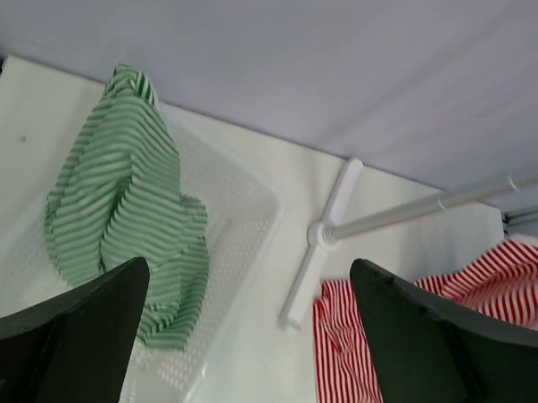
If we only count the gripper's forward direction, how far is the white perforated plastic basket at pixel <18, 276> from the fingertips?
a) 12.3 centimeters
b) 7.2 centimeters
a

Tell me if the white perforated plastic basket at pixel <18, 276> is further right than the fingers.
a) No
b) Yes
a

